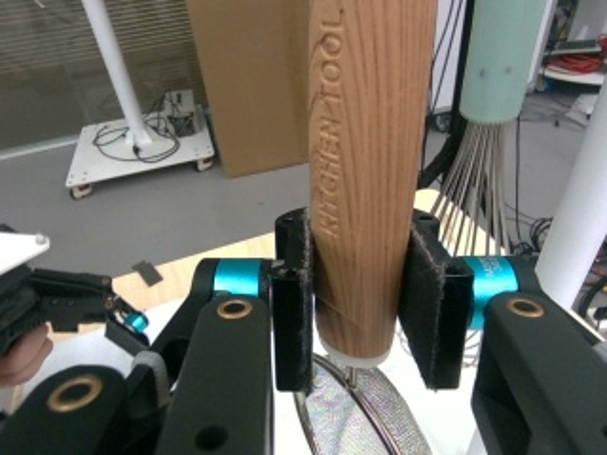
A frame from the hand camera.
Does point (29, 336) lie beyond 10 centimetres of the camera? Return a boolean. True
